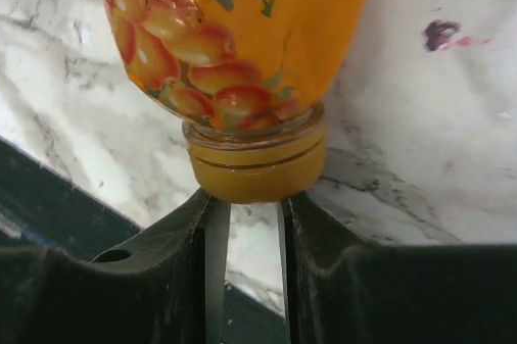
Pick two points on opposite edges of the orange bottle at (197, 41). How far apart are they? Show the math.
Actual span: about 5.7 cm
Opposite edges: (115, 41), (349, 41)
Apparent span = 349 - 115 = 234 px
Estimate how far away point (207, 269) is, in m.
0.100
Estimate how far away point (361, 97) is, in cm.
12.7
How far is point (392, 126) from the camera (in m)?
0.126
